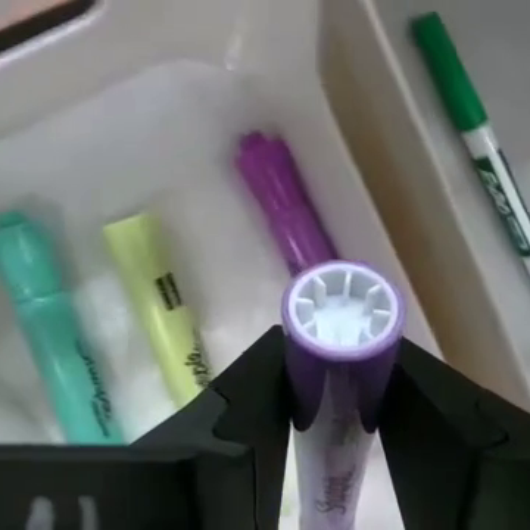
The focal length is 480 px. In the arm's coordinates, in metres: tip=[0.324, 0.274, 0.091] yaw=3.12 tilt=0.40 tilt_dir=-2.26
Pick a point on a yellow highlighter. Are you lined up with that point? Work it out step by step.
Yellow highlighter: at (155, 302)
Going straight down, the gripper lands at: (273, 312)
Gap right in the picture ≈ -0.042 m
Gap up in the picture ≈ 0.007 m
Picture right, in the arm's axes = (cos(yaw), sin(yaw)) = (cos(3.12), sin(3.12)) = (-1.000, 0.022)
Picture up, in the arm's axes = (-sin(yaw), cos(yaw)) = (-0.022, -1.000)
Move = gap right * picture right + gap up * picture up = -0.042 * (-1.000, 0.022) + 0.007 * (-0.022, -1.000) = (0.042, -0.008) m
New position = tip + move = (0.324, 0.274) + (0.042, -0.008) = (0.366, 0.266) m
Length of the move = sqrt(0.042^2 + (-0.008)^2) = 0.043 m
Lined up (within 0.02 m)? 0.043 >= 0.02, so no
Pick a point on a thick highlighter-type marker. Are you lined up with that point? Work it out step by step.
Thick highlighter-type marker: at (342, 383)
Going straight down, the gripper lands at: (273, 312)
Gap right in the picture ≈ -0.011 m, ignoring height (the point only appears right of the landing spot because of the viewpoint)
Gap up in the picture ≈ 0.003 m
Picture right, in the arm's axes = (cos(yaw), sin(yaw)) = (cos(3.12), sin(3.12)) = (-1.000, 0.022)
Picture up, in the arm's axes = (-sin(yaw), cos(yaw)) = (-0.022, -1.000)
Move = gap right * picture right + gap up * picture up = -0.011 * (-1.000, 0.022) + 0.003 * (-0.022, -1.000) = (0.011, -0.003) m
New position = tip + move = (0.324, 0.274) + (0.011, -0.003) = (0.335, 0.271) m
Length of the move = sqrt(0.011^2 + (-0.003)^2) = 0.011 m
Lined up (within 0.02 m)? 0.011 < 0.02, so yes
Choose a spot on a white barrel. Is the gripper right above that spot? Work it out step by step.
White barrel: at (489, 155)
Going straight down, the gripper lands at: (273, 312)
Gap right in the picture ≈ 0.085 m
Gap up in the picture ≈ 0.061 m
Picture right, in the arm's axes = (cos(yaw), sin(yaw)) = (cos(3.12), sin(3.12)) = (-1.000, 0.022)
Picture up, in the arm's axes = (-sin(yaw), cos(yaw)) = (-0.022, -1.000)
Move = gap right * picture right + gap up * picture up = 0.085 * (-1.000, 0.022) + 0.061 * (-0.022, -1.000) = (-0.086, -0.059) m
New position = tip + move = (0.324, 0.274) + (-0.086, -0.059) = (0.238, 0.215) m
Length of the move = sqrt((-0.086)^2 + (-0.059)^2) = 0.104 m
Lined up (within 0.02 m)? 0.104 >= 0.02, so no
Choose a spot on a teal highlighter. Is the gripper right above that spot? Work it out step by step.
Teal highlighter: at (49, 331)
Going straight down, the gripper lands at: (273, 312)
Gap right in the picture ≈ -0.075 m
Gap up in the picture ≈ -0.003 m
Picture right, in the arm's axes = (cos(yaw), sin(yaw)) = (cos(3.12), sin(3.12)) = (-1.000, 0.022)
Picture up, in the arm's axes = (-sin(yaw), cos(yaw)) = (-0.022, -1.000)
Move = gap right * picture right + gap up * picture up = -0.075 * (-1.000, 0.022) + (-0.003) * (-0.022, -1.000) = (0.075, 0.001) m
New position = tip + move = (0.324, 0.274) + (0.075, 0.001) = (0.399, 0.275) m
Length of the move = sqrt(0.075^2 + 0.001^2) = 0.075 m
Lined up (within 0.02 m)? 0.075 >= 0.02, so no
